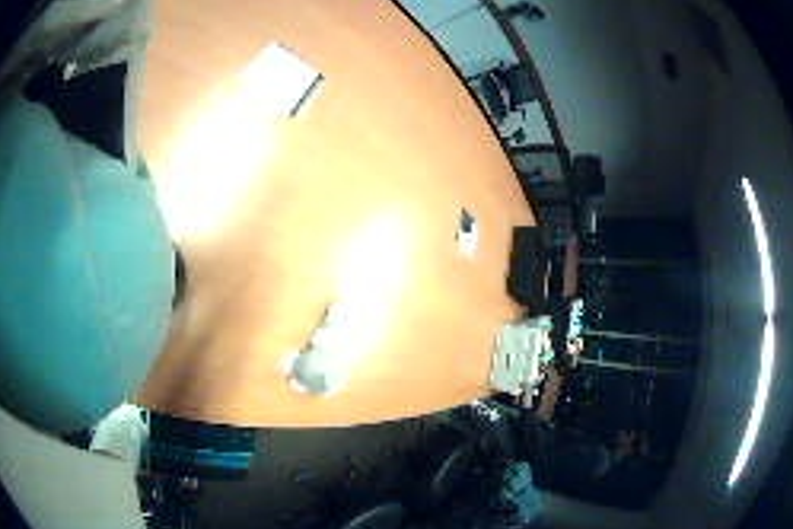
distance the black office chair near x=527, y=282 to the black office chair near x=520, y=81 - 2269 mm
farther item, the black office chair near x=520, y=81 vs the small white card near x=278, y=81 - the black office chair
